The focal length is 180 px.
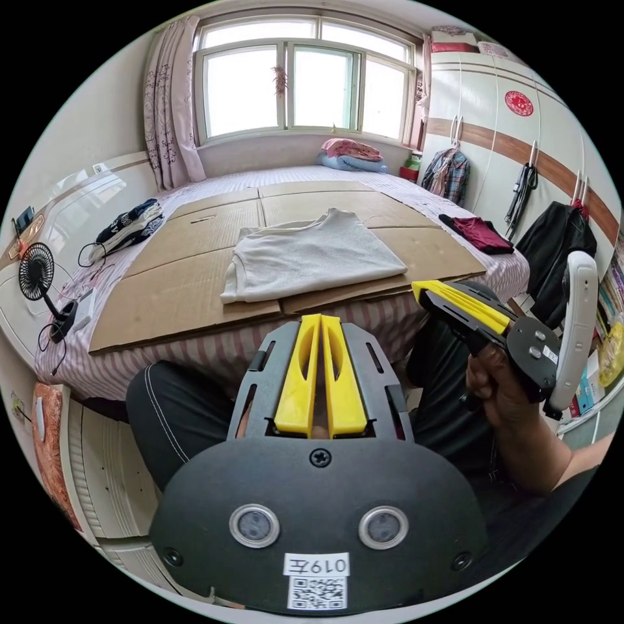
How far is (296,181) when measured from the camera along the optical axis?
1.29 metres

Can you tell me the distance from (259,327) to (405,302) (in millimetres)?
387

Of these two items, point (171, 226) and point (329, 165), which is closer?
point (171, 226)

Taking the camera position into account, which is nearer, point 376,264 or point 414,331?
point 376,264

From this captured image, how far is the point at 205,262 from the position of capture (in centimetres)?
47.9

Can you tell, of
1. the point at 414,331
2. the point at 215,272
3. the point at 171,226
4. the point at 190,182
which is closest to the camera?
the point at 215,272

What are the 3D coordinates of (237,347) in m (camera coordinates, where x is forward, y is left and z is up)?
(0.374, 0.169, -0.068)

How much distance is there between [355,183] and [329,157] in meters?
1.00

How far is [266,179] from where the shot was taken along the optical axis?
136.1 centimetres

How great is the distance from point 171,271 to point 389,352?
77.7 cm

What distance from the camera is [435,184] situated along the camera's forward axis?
5.599 feet

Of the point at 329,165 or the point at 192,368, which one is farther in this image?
the point at 329,165

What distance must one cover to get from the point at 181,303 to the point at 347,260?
0.43 m

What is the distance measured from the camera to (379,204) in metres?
0.84

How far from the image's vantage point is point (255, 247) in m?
0.47

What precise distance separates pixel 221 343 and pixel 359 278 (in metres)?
0.34

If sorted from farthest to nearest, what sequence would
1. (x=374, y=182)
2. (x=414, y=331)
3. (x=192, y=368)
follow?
(x=374, y=182) > (x=414, y=331) > (x=192, y=368)

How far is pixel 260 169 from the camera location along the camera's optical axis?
75.08 inches

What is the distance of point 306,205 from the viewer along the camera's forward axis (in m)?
0.79

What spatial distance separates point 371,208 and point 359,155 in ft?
5.50

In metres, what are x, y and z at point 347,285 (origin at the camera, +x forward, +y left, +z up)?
(0.428, -0.076, 0.072)

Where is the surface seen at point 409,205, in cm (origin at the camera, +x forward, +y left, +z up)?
(87.3, -54.8, 64.8)

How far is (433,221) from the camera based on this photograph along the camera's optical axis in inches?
32.20
